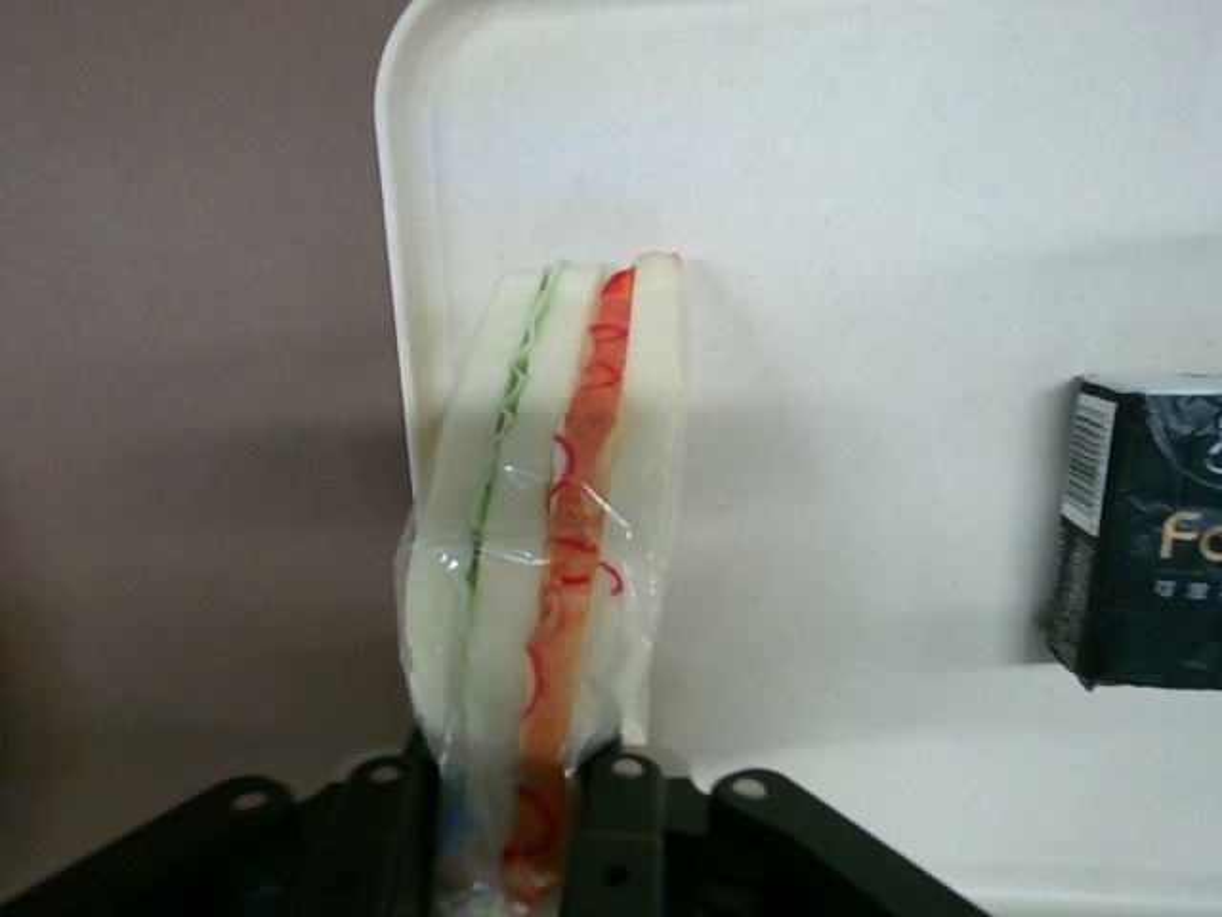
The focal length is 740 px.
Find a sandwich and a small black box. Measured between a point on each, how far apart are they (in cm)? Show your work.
Sandwich: at (556, 518), depth ≈ 13.5 cm
Small black box: at (1146, 554), depth ≈ 16.7 cm
Gap in the image plane ≈ 13.2 cm
Depth gap = 16.7 - 13.5 = 3.2 cm
Total distance = sqrt(gap in the image plane^2 + depth gap^2) = sqrt(13.2^2 + 3.2^2) = 13.6 cm
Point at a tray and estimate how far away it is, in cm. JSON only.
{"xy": [898, 172], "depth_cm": 18.0}
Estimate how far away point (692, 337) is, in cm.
19.4
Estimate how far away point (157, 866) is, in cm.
9.3
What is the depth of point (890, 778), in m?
0.217
